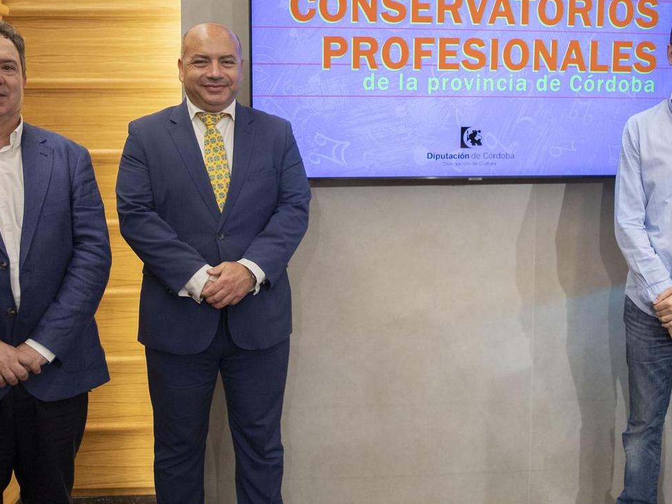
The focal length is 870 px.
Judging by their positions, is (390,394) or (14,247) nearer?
(14,247)

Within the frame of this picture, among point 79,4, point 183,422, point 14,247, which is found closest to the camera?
point 14,247

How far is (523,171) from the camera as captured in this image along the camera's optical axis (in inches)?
129

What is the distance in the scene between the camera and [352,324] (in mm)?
3416

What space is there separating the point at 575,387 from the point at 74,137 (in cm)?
234

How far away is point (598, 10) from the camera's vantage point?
319 cm

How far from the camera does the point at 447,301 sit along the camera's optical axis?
135 inches

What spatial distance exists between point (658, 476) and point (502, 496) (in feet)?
2.03

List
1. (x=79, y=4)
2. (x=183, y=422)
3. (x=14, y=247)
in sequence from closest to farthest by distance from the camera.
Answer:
(x=14, y=247)
(x=183, y=422)
(x=79, y=4)

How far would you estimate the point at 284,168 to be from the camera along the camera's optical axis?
115 inches

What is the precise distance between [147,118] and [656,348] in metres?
1.90

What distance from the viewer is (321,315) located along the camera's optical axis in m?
3.41

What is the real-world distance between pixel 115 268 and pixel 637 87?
229 centimetres

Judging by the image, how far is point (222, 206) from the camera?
2.86 meters

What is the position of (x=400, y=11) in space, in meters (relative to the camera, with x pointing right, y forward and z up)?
(0.24, 3.17, 0.89)

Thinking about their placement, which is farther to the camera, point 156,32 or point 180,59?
point 156,32

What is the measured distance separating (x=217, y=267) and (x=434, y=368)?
1.09m

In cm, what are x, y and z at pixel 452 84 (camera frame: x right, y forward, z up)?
(44, 322, 63)

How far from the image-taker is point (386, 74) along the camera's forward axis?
319 cm

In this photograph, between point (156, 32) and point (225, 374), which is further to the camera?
point (156, 32)

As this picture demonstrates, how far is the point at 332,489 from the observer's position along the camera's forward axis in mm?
3490

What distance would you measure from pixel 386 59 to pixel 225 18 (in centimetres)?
61

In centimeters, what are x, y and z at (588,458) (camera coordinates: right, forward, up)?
(103, 350, -84)
